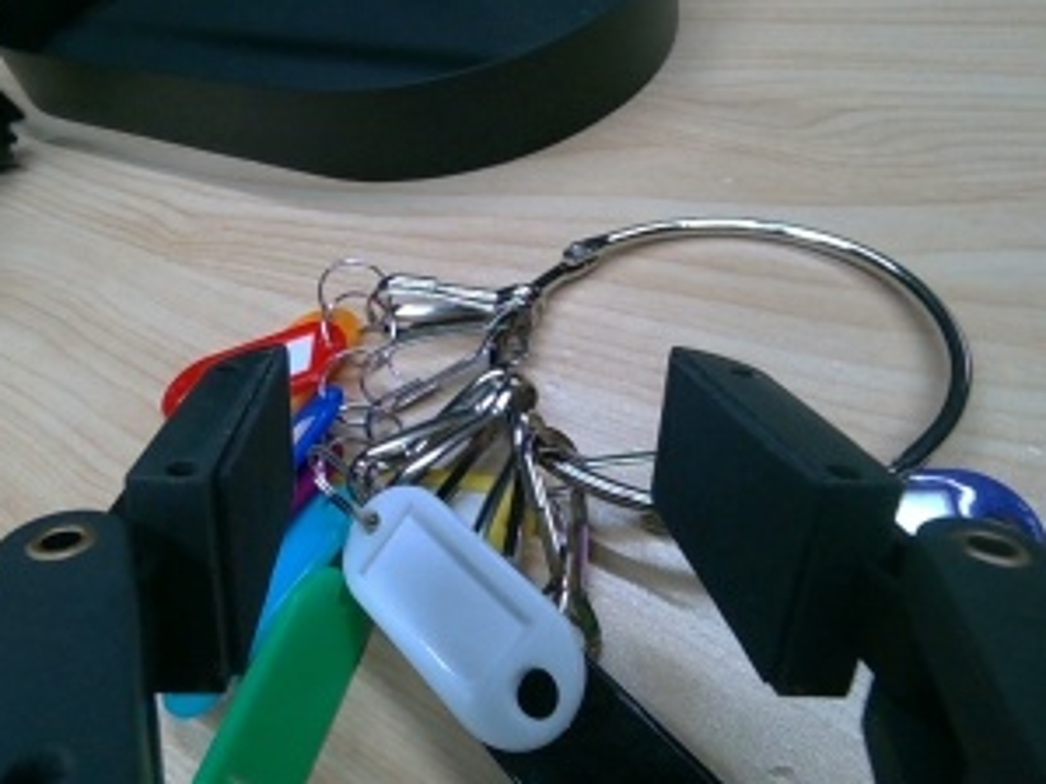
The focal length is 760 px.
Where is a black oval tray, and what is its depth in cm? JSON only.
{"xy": [341, 68], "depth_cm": 27.8}
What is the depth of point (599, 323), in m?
0.17
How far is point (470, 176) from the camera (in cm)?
21.6
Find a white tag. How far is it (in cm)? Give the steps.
Position in the image: (474, 628)
Endpoints: (374, 530), (567, 723)
Size in pixels = √((567 − 374)² + (723 − 530)²) = 273 px
Real size ≈ 4.1 cm
Distance = focal length × real size / size in pixels = 760 × 4.1 / 273 = 11.4 cm
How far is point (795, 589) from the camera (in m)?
0.07
